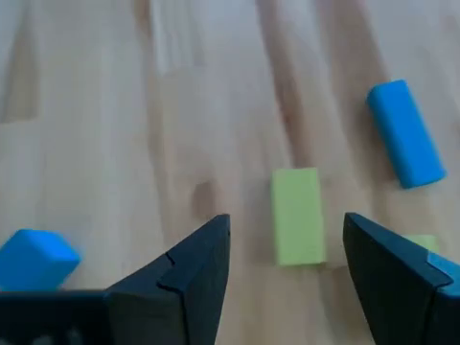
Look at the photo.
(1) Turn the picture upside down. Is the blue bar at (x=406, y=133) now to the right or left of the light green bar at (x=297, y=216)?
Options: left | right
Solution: left
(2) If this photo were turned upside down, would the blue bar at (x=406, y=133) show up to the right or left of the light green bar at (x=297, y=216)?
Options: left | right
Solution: left
